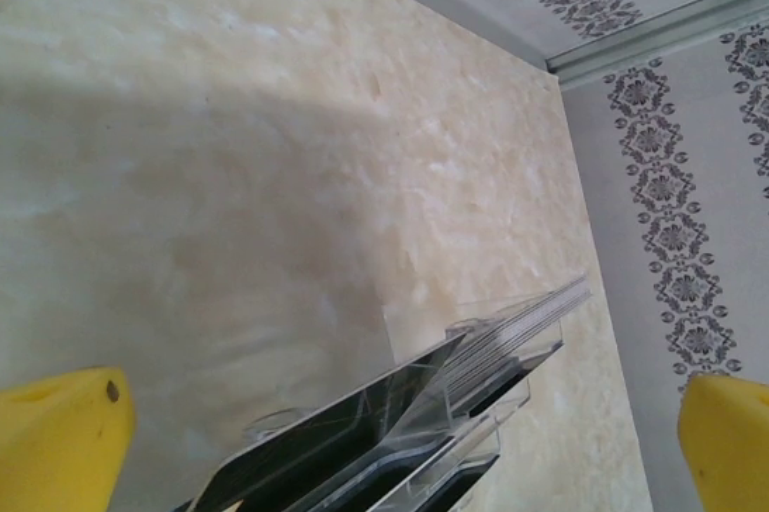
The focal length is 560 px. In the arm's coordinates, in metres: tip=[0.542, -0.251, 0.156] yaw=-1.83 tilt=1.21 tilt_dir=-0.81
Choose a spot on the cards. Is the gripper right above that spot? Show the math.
Cards: at (326, 431)
Spot straight below the gripper: (46, 427)
Offset right in the picture ≈ 0.025 m
Offset up in the picture ≈ -0.003 m
Picture right, in the arm's axes = (cos(yaw), sin(yaw)) = (cos(-1.83), sin(-1.83)) = (-0.256, -0.967)
Picture up, in the arm's axes = (-sin(yaw), cos(yaw)) = (0.967, -0.256)
Move = offset right × picture right + offset up × picture up = 0.025 × (-0.256, -0.967) + (-0.003) × (0.967, -0.256) = (-0.009, -0.023) m
New position = tip + move = (0.542, -0.251) + (-0.009, -0.023) = (0.533, -0.274) m
Length of the move = √((-0.009)² + (-0.023)²) = 0.025 m
Lined up (within 0.02 m)? 0.025 ≥ 0.02, so no
